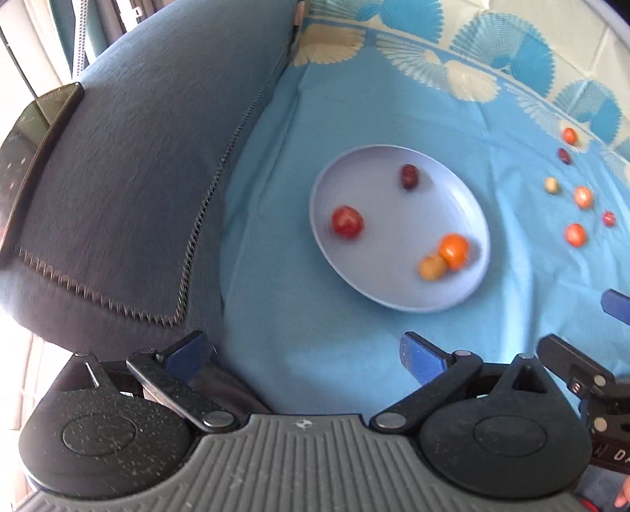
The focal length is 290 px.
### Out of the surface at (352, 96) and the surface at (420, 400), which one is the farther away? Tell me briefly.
The surface at (352, 96) is more distant.

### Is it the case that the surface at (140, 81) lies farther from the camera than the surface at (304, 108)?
No.

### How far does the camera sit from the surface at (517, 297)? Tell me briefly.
The depth is 271 millimeters.

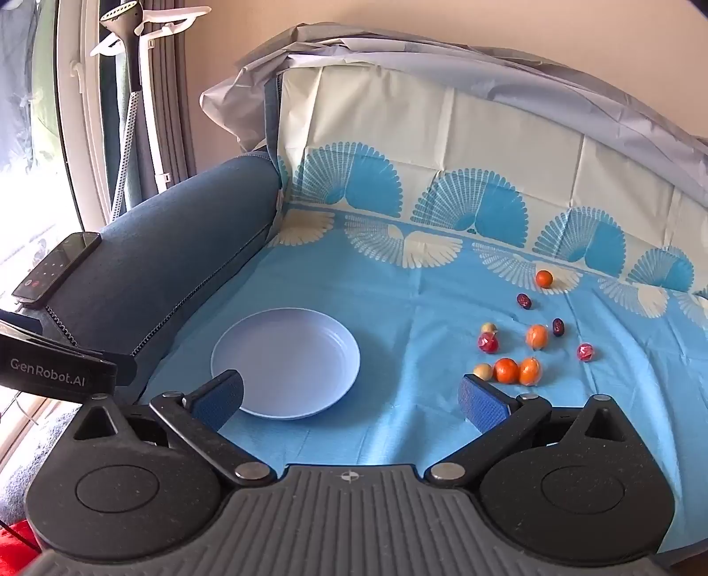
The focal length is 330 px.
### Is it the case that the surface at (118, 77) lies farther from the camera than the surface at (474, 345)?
Yes.

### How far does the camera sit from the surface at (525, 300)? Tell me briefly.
The depth is 551 millimeters.

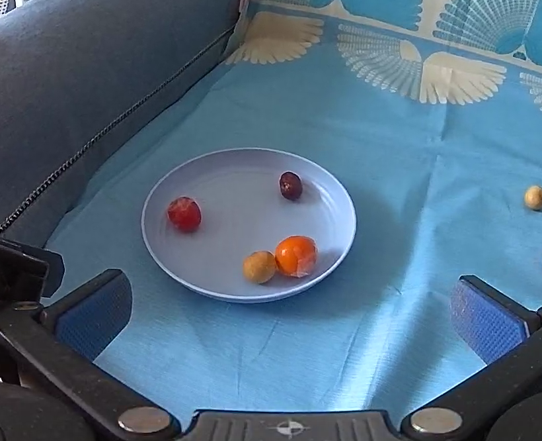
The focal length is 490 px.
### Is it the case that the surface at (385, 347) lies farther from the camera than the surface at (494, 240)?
No.

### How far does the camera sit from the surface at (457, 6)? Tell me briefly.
The depth is 668 millimeters.

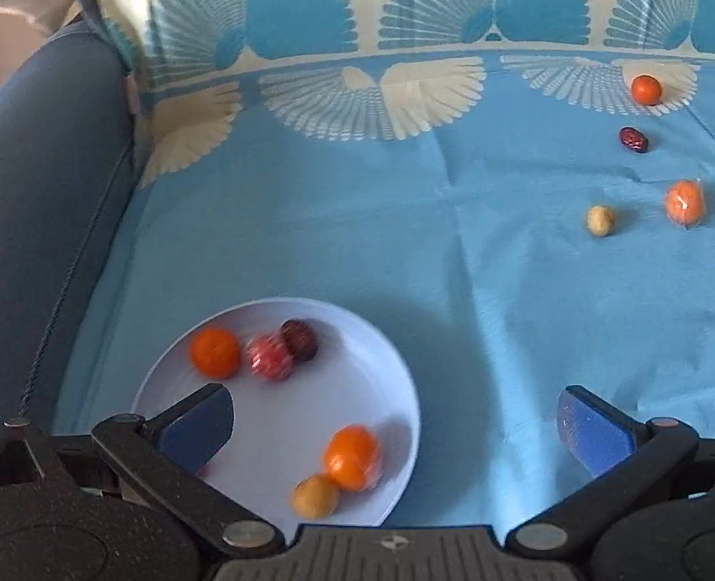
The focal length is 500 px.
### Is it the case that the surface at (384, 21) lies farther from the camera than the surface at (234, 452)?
Yes.

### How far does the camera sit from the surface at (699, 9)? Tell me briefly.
The depth is 490 millimeters.

